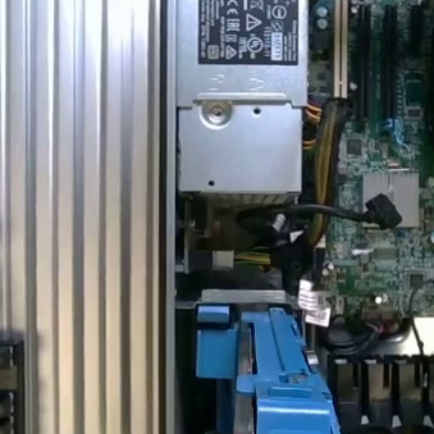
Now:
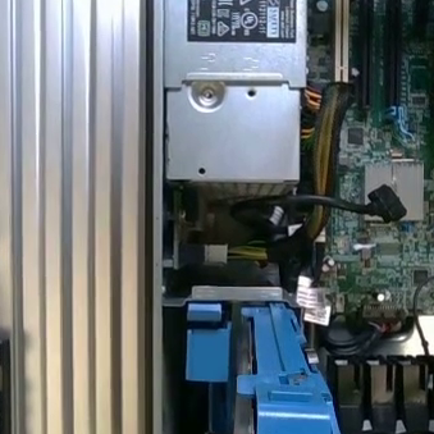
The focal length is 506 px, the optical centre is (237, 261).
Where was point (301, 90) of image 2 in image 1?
[303, 108]
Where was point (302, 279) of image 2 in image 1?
[304, 283]
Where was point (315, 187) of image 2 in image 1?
[316, 196]
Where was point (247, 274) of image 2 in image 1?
[252, 278]
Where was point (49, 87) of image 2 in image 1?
[62, 100]
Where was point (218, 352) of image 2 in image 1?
[226, 351]
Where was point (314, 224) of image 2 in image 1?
[314, 231]
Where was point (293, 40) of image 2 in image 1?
[296, 63]
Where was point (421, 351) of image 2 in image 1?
[417, 351]
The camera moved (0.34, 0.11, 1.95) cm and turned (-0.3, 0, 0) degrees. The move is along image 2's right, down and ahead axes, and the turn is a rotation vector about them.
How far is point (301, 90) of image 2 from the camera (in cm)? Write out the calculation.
Match in image 1: (303, 108)
Lens distortion: small
Without the rotation = (303, 108) rotated by (0.3, 0, 0) degrees = (303, 105)
Disparity in y = 105 − 90 = 15 px
Pixels from centre = 105 − 261 = -156 px
Depth = (focal length × move down − pixels from centre × move ahead) / disparity = (506 × 0.11 − (-156) × 1.95) / 15 = (55.66 − (-304.2)) / 15 = 359.86 / 15 = 24.0 cm
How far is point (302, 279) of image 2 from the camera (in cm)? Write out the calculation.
Match in image 1: (304, 283)
Lens distortion: small
Without the rotation = (304, 283) rotated by (0.3, 0, 0) degrees = (304, 280)
Disparity in x = 304 − 302 = 2 px, too small to triangulate
Depth by eye ≈ 32.9 cm
